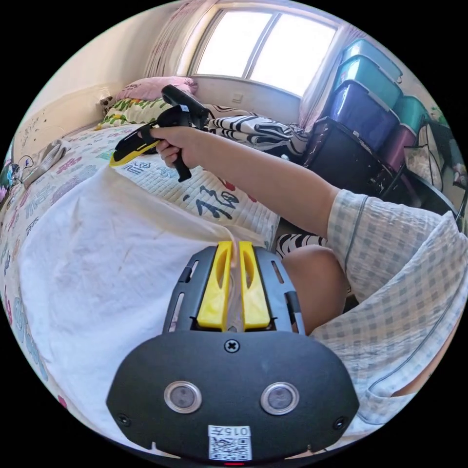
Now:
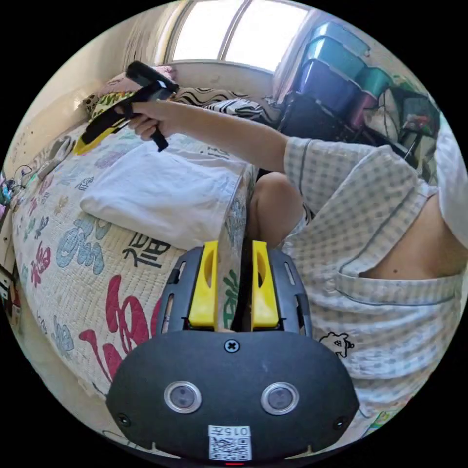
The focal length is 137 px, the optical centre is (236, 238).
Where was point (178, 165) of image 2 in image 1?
[128, 227]
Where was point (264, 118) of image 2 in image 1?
[289, 148]
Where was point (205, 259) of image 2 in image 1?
moved
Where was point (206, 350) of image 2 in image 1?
on the gripper
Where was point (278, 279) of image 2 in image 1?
moved
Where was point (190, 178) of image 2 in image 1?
[135, 273]
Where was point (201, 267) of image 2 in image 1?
moved
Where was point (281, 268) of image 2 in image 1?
moved
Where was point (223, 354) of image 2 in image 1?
on the gripper
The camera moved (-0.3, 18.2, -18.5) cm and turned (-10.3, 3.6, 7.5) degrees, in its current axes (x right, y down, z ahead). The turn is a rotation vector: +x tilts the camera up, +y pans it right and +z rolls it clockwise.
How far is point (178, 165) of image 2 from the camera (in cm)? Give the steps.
Match in image 1: (128, 227)
Lens distortion: too large to triangulate
Estimated depth: about 33.1 cm
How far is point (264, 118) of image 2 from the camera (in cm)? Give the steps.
Match in image 1: (289, 148)
Lens distortion: too large to triangulate
Estimated depth: about 91.5 cm
